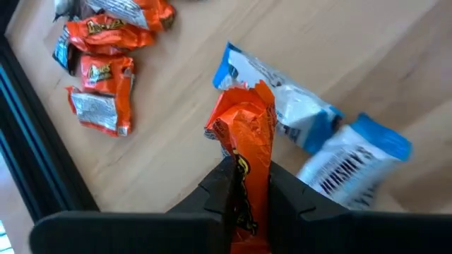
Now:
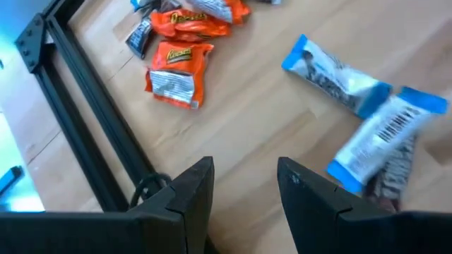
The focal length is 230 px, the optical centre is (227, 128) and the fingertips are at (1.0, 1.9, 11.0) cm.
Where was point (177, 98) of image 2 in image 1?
[101, 125]
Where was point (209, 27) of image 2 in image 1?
[125, 37]
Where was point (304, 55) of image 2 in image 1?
[230, 70]
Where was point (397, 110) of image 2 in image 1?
[345, 151]
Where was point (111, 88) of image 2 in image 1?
[49, 110]
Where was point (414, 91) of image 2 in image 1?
[371, 121]
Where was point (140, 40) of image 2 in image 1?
[63, 55]
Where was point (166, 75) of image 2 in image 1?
[86, 99]
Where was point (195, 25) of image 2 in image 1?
[109, 36]
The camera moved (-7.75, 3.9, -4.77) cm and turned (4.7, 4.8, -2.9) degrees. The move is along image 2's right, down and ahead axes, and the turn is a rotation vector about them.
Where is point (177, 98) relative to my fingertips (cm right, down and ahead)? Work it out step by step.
Match in image 1: (101, 125)
Lens distortion: small
Without the rotation = (101, 125) rotated by (-4.7, -4.8, 2.9) degrees = (74, 137)
Shift in x = 74 - 177 = -103 px
Pixels from centre = 74 - 227 = -153 px
Depth = (focal length × move right - pixels from centre × move ahead) / shift = (230 × (-7.75) - (-153) × (-4.77)) / (-103) = (-1782.5 - 729.81) / (-103) = -2512.31 / (-103) = 24.4 cm
Right of the camera = (x - centre x) × depth / focal length = (177 - 227) × 24.4 / 230 = -5.3 cm
Down from the camera = (y - centre y) × depth / focal length = (98 - 128) × 24.4 / 230 = -3.2 cm
Offset = (right, down, depth) - fingertips = (-5.3, -3.2, 24.4) - (1.0, 1.9, 11.0) = (-6.3, -5.1, 13.4) cm
Between the fingers? no
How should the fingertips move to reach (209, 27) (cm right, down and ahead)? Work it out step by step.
Match in image 1: (125, 37)
Lens distortion: small
Without the rotation = (125, 37) rotated by (-4.7, -4.8, 2.9) degrees = (109, 49)
Shift in x = 109 - 209 = -100 px
Pixels from centre = 109 - 227 = -118 px
Depth = (focal length × move right - pixels from centre × move ahead) / shift = (230 × (-7.75) - (-118) × (-4.77)) / (-100) = (-1782.5 - 562.86) / (-100) = -2345.36 / (-100) = 23.5 cm
Right of the camera = (x - centre x) × depth / focal length = (209 - 227) × 23.5 / 230 = -1.8 cm
Down from the camera = (y - centre y) × depth / focal length = (27 - 128) × 23.5 / 230 = -10.3 cm
Offset = (right, down, depth) - fingertips = (-1.8, -10.3, 23.5) - (1.0, 1.9, 11.0) = (-2.8, -12.2, 12.5) cm
Between the fingers? no
